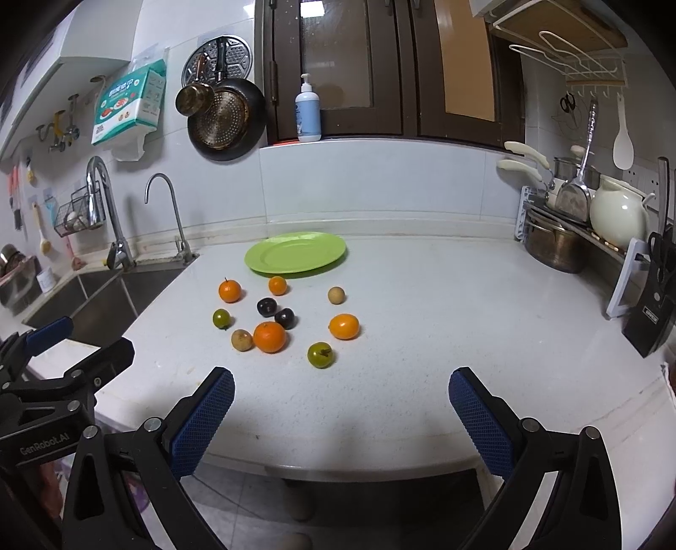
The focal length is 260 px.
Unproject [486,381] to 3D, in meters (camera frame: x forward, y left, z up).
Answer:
(0.252, -0.166, -0.103)

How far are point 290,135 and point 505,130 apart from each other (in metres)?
0.62

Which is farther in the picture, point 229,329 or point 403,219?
point 403,219

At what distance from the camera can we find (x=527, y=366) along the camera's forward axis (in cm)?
26.0

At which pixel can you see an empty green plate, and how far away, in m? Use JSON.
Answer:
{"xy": [296, 253], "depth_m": 0.568}

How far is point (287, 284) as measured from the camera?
46.0 centimetres

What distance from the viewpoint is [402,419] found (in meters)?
0.23

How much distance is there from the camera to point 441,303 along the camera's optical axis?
388 millimetres

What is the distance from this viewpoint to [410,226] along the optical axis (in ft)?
2.11

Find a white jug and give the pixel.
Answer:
(617, 217)

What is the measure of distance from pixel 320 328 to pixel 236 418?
0.17 meters

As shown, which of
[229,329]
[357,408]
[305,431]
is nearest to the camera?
[305,431]

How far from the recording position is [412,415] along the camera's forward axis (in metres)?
0.23

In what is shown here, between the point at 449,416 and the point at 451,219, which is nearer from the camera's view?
the point at 449,416

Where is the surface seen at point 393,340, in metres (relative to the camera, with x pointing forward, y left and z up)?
(0.325, -0.067, -0.063)

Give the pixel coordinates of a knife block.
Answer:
(653,313)

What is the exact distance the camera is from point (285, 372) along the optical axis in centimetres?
28.6

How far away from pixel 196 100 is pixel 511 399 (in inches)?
30.80

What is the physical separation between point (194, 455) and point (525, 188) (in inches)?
31.40

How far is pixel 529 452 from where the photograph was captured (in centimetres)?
5.0
